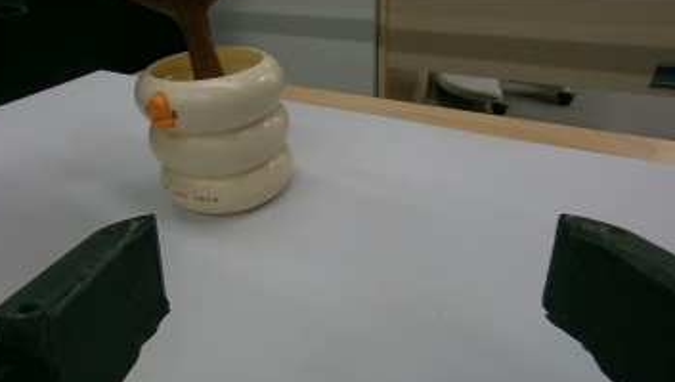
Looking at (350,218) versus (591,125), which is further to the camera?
(591,125)

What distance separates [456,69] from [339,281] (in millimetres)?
1329

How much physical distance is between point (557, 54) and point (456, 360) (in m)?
1.309

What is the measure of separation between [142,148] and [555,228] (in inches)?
14.28

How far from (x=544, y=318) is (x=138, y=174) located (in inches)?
12.81

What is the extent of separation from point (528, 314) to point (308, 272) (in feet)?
0.403

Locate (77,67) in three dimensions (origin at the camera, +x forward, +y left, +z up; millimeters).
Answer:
(1087, 699, 332)

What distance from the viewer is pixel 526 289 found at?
23.5 cm

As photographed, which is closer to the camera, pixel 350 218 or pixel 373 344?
pixel 373 344

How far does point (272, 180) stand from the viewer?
30.2cm

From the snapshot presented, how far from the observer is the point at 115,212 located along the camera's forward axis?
0.310 m

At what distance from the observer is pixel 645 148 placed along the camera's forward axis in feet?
1.284

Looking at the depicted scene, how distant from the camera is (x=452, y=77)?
1965 mm

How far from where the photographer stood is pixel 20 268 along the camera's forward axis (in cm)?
26.0

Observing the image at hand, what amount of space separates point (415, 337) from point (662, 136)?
1.900 metres

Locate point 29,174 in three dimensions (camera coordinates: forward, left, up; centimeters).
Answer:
(36.4, 28.1, 1.5)

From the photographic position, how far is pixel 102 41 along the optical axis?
3.747 ft

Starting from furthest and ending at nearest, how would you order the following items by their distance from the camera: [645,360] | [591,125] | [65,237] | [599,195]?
1. [591,125]
2. [599,195]
3. [65,237]
4. [645,360]

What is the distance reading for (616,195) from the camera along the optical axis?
1.006 ft

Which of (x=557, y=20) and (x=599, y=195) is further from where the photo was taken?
(x=557, y=20)

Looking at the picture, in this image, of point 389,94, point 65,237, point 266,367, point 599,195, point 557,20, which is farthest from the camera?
point 389,94

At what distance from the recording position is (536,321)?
217 millimetres

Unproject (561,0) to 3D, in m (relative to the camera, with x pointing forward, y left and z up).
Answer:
(1.187, -0.615, 0.524)
